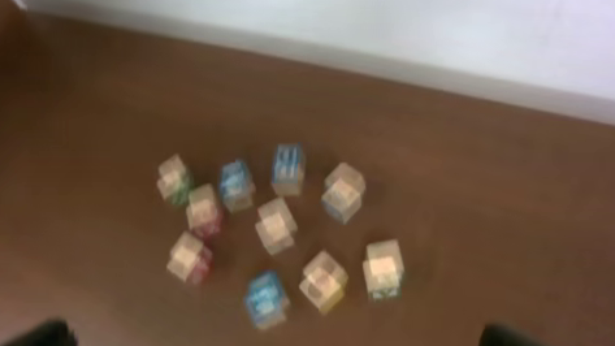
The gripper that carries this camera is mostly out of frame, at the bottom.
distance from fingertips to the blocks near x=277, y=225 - 35.3 cm.
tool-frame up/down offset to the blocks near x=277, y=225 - Down 15.2 cm.
